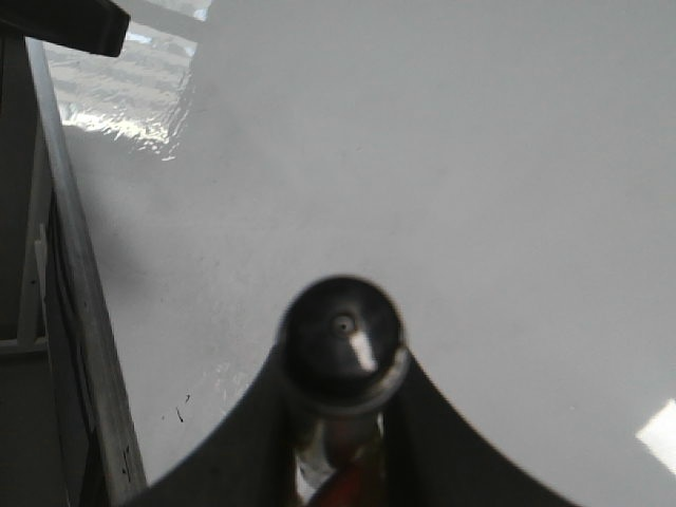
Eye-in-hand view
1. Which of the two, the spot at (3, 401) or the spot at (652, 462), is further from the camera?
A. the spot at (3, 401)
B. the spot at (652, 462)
A
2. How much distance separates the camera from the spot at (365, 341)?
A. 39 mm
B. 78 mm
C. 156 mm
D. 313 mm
B
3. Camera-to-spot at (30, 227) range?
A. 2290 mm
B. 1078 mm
B
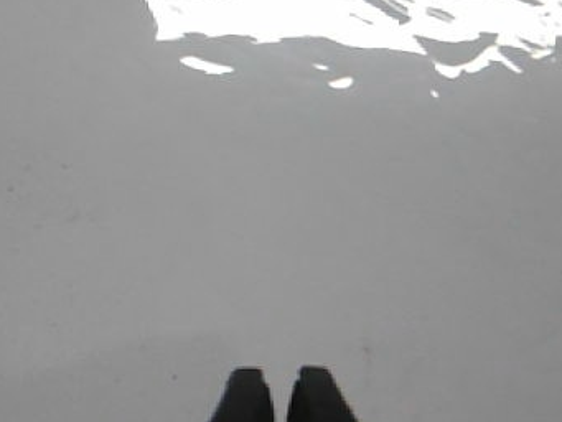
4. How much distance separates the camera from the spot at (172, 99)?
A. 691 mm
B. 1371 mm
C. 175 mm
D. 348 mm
C
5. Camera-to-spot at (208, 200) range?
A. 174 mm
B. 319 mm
A
